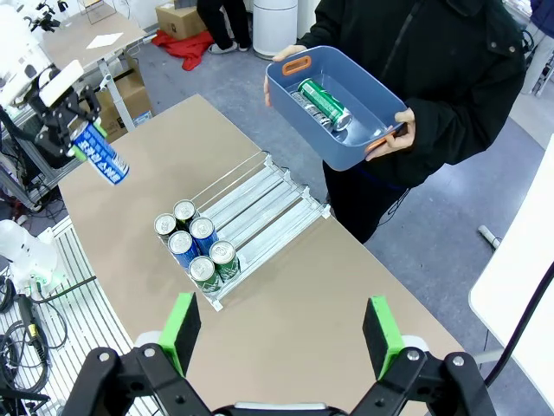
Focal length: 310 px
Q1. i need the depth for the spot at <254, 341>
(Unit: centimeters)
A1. I'd estimate 66.0 cm.

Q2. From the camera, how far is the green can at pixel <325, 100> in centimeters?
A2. Maybe 62.4 cm.

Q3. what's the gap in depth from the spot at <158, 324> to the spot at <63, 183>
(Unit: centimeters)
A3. Roughly 19.4 cm farther from the camera.

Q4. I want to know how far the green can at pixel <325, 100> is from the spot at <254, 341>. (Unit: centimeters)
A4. I get 55.2 cm.

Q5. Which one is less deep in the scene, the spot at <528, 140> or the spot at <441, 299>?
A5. That's the spot at <441, 299>.

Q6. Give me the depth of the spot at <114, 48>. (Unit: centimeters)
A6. The camera is 136.9 cm from the spot at <114, 48>.

